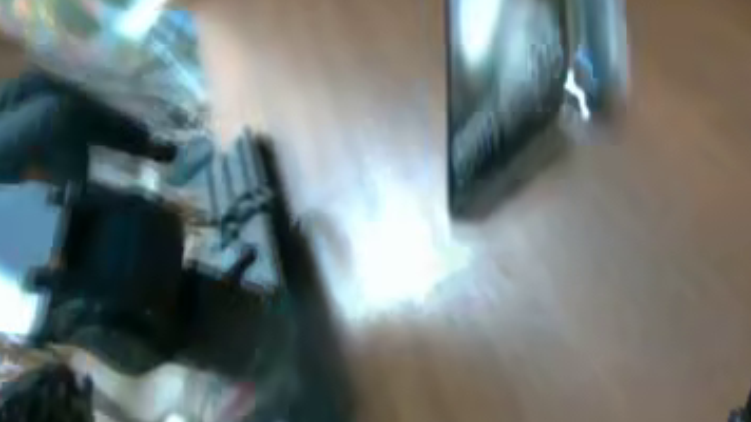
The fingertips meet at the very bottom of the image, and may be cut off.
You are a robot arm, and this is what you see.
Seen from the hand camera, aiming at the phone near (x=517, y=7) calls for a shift up.
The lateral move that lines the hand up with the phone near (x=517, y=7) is 17 millimeters to the right.
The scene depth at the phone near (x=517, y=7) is 119 millimeters.
